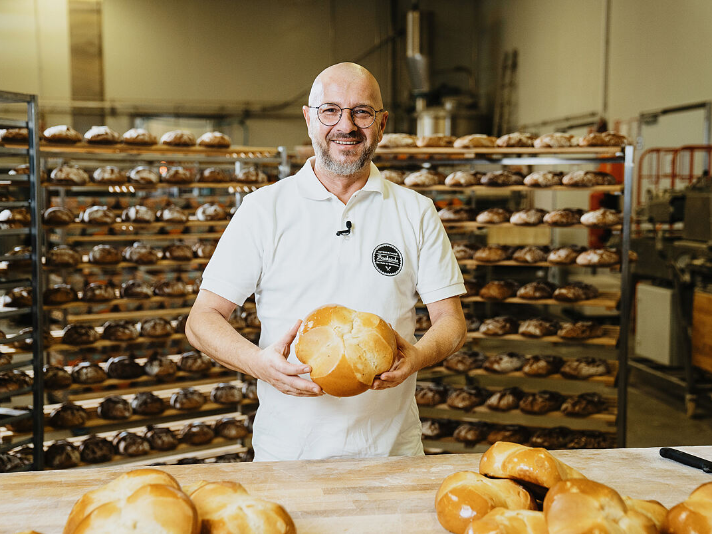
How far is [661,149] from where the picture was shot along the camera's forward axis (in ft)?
21.3

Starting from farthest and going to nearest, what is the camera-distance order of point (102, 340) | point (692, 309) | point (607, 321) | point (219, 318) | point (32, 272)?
point (607, 321) → point (692, 309) → point (102, 340) → point (32, 272) → point (219, 318)

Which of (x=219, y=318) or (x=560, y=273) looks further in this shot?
(x=560, y=273)

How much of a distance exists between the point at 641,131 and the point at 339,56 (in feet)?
19.4

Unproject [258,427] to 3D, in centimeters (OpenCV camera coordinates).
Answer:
(-27, 45, 187)

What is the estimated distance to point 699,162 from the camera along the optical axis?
636 cm

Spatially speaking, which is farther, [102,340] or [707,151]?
[707,151]

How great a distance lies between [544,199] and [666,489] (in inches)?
342

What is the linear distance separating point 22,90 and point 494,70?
749cm

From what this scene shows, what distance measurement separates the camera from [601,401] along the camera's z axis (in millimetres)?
3935

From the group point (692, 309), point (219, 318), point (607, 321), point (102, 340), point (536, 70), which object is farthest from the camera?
point (536, 70)

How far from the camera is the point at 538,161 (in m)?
3.77

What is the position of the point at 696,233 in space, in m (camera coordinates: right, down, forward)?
(2.63, -0.26, 5.09)

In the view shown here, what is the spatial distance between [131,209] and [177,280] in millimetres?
557

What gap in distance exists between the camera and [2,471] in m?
3.18

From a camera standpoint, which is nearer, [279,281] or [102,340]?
[279,281]

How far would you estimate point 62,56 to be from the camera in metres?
10.3

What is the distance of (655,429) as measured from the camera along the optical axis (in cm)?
471

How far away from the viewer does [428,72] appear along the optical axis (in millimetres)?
10720

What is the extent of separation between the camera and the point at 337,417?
176 cm

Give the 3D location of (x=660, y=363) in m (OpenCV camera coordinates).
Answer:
(2.67, 0.85, 5.78)

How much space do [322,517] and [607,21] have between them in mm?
7867

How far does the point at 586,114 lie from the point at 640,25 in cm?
133
